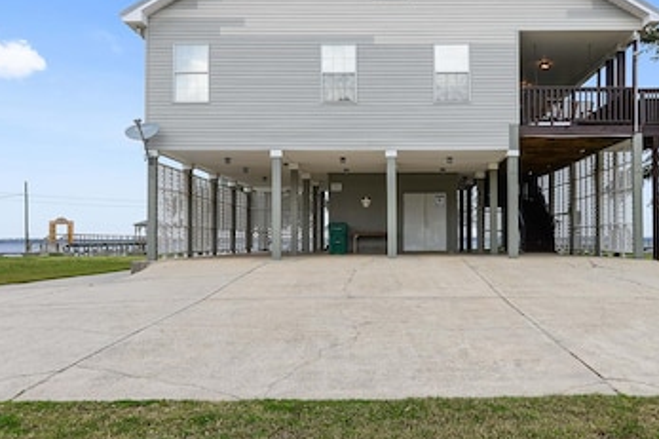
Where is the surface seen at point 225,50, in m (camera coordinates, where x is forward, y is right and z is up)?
(16.07, -2.65, 4.41)

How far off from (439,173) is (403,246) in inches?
112

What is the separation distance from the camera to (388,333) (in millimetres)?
7297

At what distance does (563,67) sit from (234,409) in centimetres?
1802

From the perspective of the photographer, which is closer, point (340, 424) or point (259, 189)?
point (340, 424)

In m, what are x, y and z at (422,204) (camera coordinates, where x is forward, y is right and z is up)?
(21.04, 3.36, 0.54)

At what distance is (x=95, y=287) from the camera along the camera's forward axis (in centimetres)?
1321

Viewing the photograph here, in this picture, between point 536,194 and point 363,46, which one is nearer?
point 363,46

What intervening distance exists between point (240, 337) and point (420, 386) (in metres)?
2.88

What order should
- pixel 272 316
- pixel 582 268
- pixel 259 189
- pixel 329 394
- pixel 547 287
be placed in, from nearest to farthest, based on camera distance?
1. pixel 329 394
2. pixel 272 316
3. pixel 547 287
4. pixel 582 268
5. pixel 259 189

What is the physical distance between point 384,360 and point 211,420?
7.30ft

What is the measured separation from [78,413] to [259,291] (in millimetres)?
6257

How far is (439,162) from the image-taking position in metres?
17.9

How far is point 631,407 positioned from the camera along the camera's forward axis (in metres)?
4.23

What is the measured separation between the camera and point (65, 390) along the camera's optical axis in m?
5.41

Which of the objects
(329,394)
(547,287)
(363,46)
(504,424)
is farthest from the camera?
(363,46)

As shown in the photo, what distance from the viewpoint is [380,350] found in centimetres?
650

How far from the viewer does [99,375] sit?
5887 mm

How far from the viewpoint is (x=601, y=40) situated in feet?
52.2

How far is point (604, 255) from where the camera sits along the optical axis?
17.1m

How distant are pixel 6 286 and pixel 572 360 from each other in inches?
538

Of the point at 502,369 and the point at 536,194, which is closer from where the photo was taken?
the point at 502,369

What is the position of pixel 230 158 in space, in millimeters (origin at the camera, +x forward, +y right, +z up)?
(17823, -2771, 1763)
